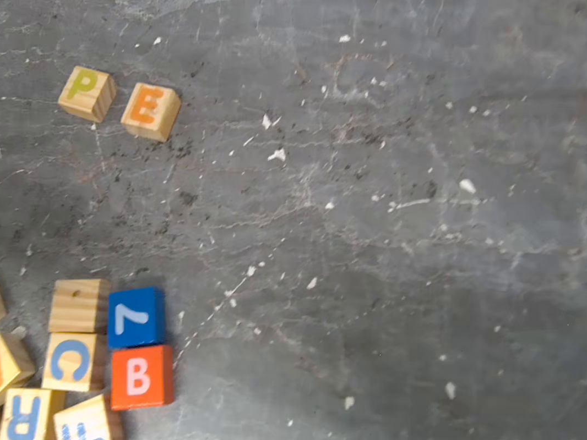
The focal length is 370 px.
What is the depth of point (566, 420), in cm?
17.4
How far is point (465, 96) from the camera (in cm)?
22.3
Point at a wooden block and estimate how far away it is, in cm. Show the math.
Location: (150, 116)
Opposite edges: (141, 136), (161, 87)
Span in pixels = √((161 - 141)² + (136 - 87)²) = 53 px
Actual span ≈ 3.4 cm
Distance from the camera = focal length · actual span / span in pixels = 370 · 3.4 / 53 = 23.7 cm
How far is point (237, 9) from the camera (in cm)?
27.1
